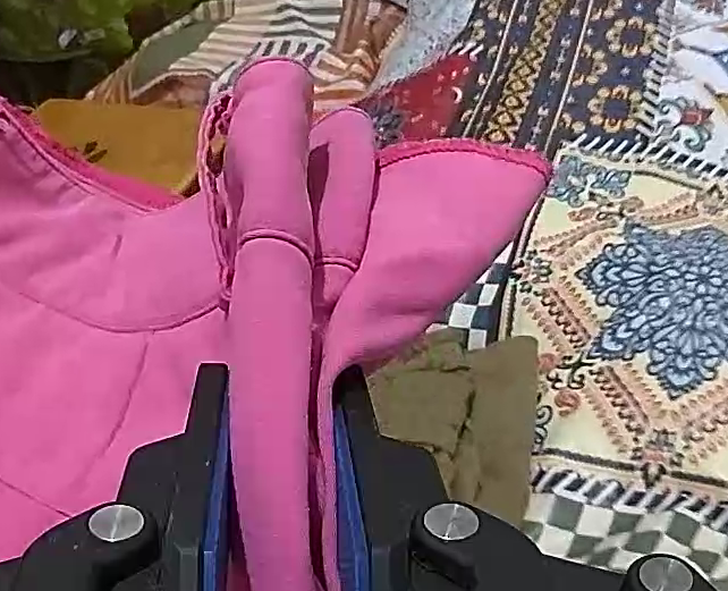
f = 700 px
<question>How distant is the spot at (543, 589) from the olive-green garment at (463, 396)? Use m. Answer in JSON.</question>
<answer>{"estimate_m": 0.275}</answer>
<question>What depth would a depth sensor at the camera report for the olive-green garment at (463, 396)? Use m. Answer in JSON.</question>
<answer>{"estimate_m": 0.343}</answer>
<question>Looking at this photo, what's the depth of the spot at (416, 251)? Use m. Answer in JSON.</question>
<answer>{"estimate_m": 0.135}</answer>
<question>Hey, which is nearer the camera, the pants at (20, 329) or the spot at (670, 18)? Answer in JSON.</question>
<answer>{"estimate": "pants at (20, 329)"}</answer>
